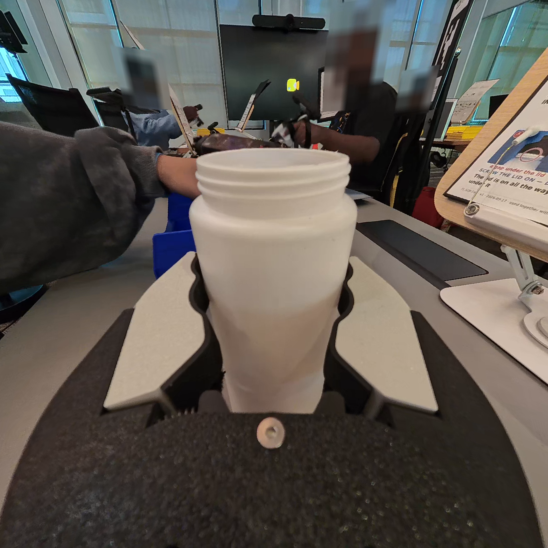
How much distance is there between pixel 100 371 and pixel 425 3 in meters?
6.641

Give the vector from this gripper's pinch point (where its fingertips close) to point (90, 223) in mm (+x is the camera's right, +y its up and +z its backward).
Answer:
(-268, 64, -193)

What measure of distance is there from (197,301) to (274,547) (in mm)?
75

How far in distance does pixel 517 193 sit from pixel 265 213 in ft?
0.933

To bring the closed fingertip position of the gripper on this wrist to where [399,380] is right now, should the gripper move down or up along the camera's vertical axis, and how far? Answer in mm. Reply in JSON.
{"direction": "down", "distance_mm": 40}

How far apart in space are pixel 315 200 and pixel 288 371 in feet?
0.270

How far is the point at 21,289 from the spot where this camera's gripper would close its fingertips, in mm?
411

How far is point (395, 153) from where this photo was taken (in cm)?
118.0

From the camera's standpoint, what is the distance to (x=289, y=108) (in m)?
3.338

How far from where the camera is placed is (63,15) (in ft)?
11.087

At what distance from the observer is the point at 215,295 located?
10.0 centimetres

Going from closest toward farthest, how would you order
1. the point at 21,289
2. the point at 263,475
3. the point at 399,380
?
the point at 263,475
the point at 399,380
the point at 21,289

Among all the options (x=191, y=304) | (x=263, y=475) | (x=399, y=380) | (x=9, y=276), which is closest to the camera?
(x=263, y=475)

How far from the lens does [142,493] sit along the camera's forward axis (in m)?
0.041

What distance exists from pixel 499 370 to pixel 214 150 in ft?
1.348

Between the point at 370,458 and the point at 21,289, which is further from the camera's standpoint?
the point at 21,289

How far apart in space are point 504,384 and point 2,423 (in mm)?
453

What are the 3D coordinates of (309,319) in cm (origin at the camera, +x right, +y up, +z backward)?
(1.5, -1.9, -9.9)

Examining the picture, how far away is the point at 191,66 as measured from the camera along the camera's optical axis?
3980 mm

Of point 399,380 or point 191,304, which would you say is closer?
point 399,380

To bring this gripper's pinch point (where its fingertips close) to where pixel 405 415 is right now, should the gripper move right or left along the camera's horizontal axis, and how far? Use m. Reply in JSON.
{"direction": "right", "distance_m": 0.033}

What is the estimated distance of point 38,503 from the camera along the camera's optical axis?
43mm

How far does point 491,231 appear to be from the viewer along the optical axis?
0.751ft

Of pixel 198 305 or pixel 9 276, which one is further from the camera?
pixel 9 276

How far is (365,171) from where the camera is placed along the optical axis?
3.850ft

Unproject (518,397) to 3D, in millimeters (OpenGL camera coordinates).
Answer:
(223, -113, -209)

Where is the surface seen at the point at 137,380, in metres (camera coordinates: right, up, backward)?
(-0.037, -0.029, -0.063)
